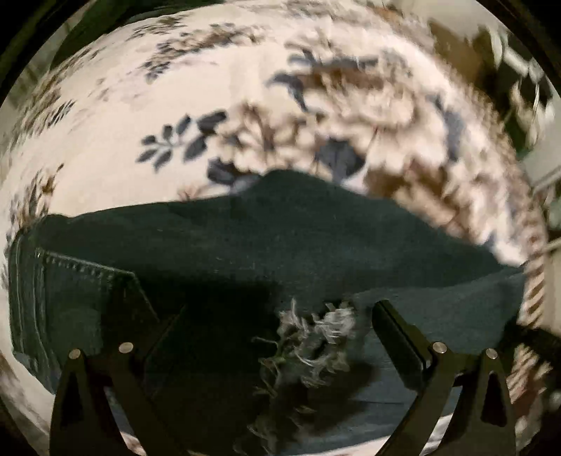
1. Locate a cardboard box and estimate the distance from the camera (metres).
No cardboard box in view
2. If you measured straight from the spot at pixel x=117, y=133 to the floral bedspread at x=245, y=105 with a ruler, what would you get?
0.140 meters
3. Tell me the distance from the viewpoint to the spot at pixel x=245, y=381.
0.103 meters
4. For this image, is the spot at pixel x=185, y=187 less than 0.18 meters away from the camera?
Yes
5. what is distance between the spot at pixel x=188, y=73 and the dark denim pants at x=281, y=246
0.238 meters
